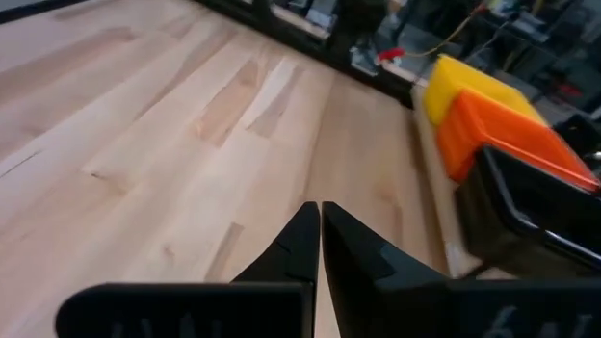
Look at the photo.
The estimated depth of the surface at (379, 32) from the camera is 0.555 m.
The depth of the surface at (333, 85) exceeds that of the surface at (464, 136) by 0.176 m.
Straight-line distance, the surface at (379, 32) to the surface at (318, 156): 0.304 m.
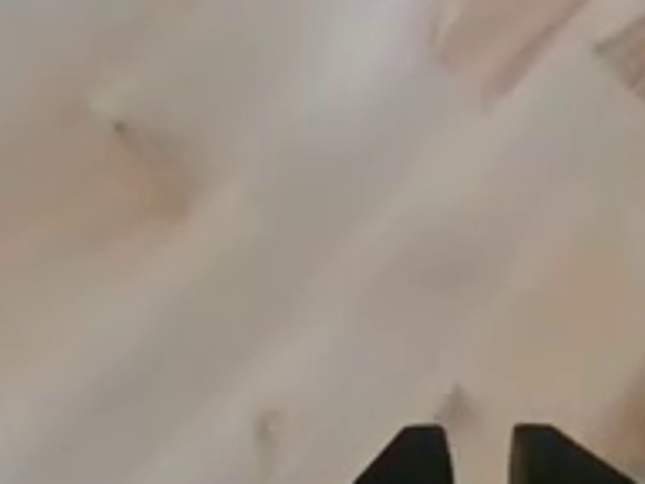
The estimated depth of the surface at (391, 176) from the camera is 0.331 m.
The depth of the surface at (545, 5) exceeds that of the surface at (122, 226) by 0.075 m.
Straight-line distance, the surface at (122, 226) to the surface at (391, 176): 0.082 m.
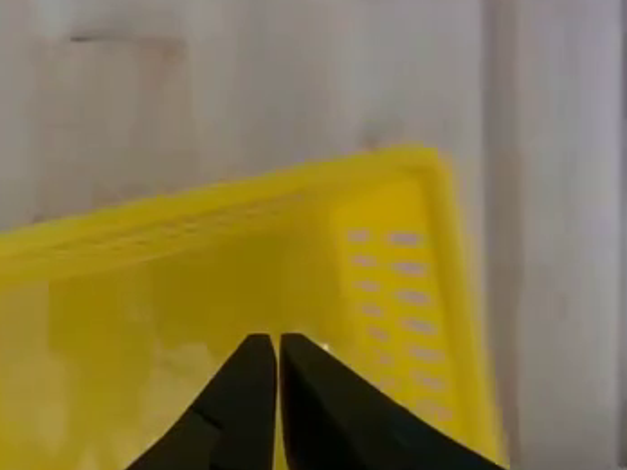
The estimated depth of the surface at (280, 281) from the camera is 0.175 m.
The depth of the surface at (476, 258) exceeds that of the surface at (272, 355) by 0.094 m.
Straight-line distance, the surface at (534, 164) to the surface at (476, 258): 0.033 m.
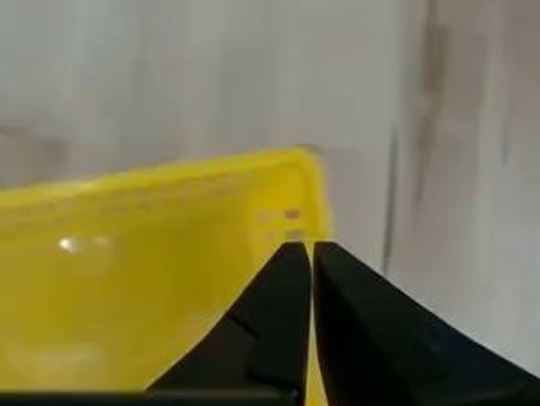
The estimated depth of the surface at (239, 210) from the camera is 0.230 m.
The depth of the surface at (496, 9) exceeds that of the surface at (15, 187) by 0.054 m.
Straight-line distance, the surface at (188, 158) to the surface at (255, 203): 0.032 m.
